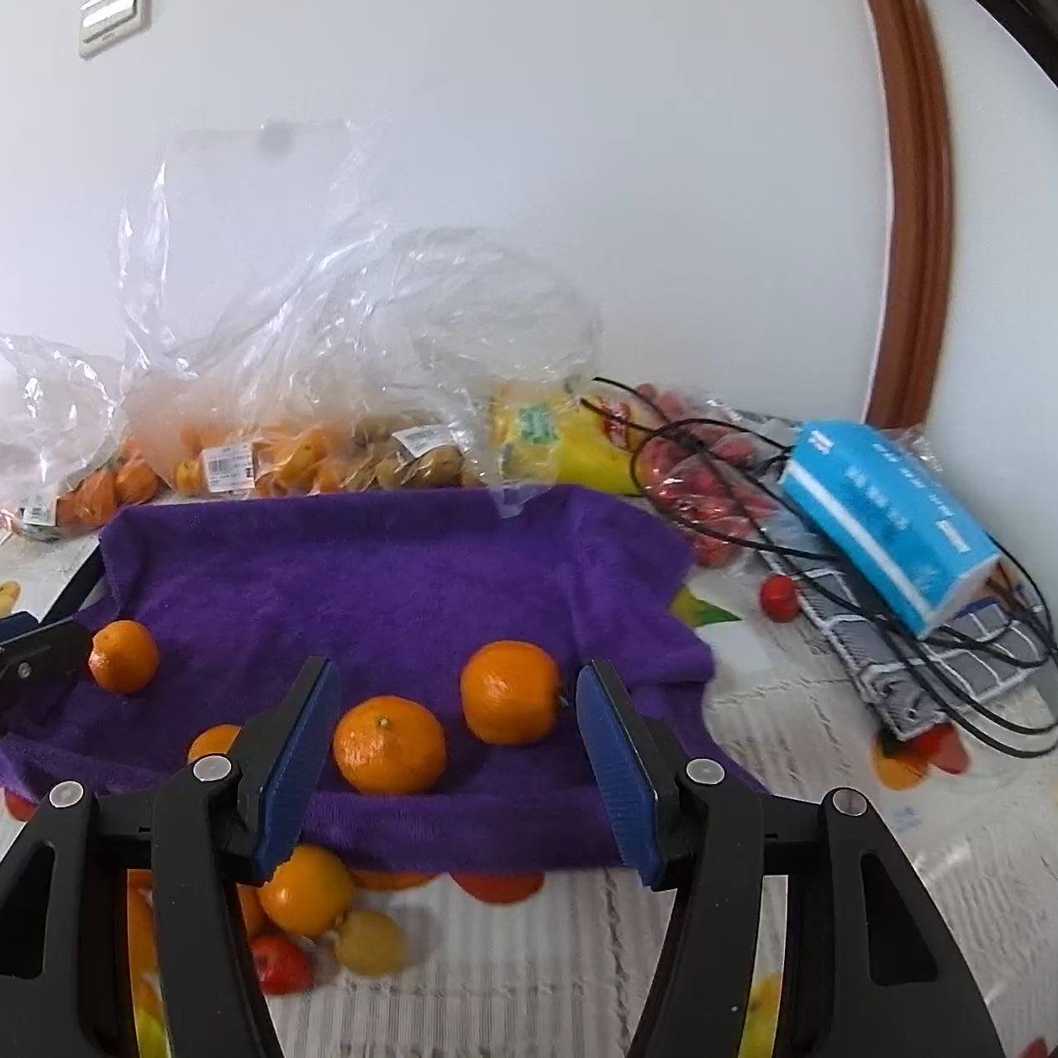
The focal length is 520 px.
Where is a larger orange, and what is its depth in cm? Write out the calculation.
Position in the image: (512, 680)
Endpoints: (460, 692), (560, 692)
Size in pixels = 560 − 460 = 100 px
Real size ≈ 3.9 cm
Depth = focal length × real size ÷ size in pixels = 520 × 3.9 ÷ 100 = 20.3 cm
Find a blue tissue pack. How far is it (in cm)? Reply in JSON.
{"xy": [861, 491], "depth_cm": 24.3}
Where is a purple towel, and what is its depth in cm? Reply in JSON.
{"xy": [390, 586], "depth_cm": 29.5}
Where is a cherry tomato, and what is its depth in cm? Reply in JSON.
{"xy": [777, 597], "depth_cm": 25.1}
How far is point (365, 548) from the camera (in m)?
0.322
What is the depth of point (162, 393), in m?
0.288
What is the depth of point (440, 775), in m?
0.196
